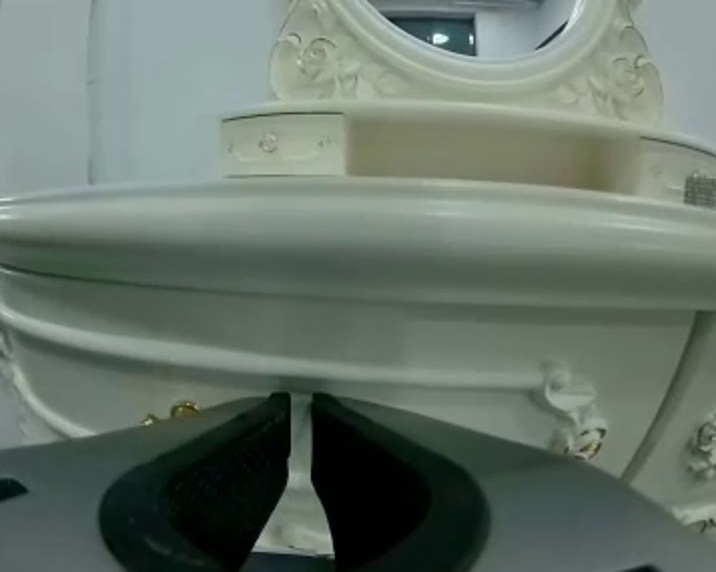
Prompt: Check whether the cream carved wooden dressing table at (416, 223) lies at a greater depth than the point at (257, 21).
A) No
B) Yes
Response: A

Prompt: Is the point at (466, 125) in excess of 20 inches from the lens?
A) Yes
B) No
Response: B

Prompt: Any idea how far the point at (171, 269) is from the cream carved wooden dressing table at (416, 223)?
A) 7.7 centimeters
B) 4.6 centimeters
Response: A

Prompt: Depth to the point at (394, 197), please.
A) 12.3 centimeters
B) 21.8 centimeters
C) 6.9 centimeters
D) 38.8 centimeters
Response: C

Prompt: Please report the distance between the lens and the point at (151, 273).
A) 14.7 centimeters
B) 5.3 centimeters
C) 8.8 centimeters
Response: C

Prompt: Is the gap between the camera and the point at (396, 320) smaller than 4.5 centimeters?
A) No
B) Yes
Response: A

